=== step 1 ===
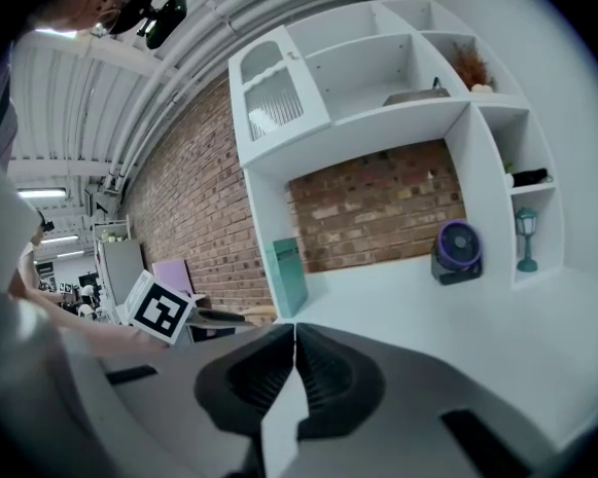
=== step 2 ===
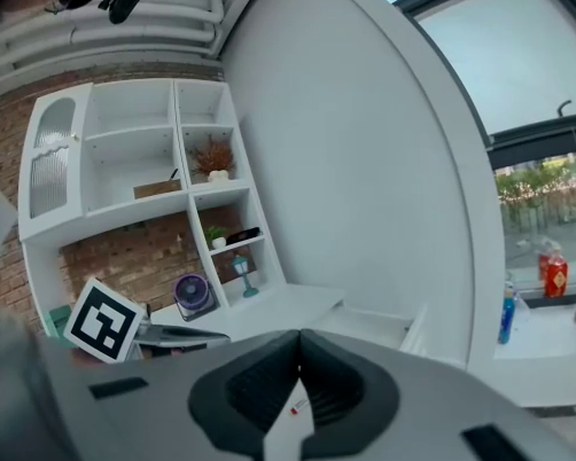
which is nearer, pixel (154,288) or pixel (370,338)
pixel (370,338)
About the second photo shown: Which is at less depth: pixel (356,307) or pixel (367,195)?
pixel (367,195)
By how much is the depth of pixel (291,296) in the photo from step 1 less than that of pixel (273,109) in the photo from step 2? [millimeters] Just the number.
310
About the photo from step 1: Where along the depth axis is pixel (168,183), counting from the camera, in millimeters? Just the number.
1179
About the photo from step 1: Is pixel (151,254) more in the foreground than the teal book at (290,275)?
No
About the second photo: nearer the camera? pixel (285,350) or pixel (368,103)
pixel (285,350)
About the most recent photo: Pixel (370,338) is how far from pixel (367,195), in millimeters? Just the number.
462
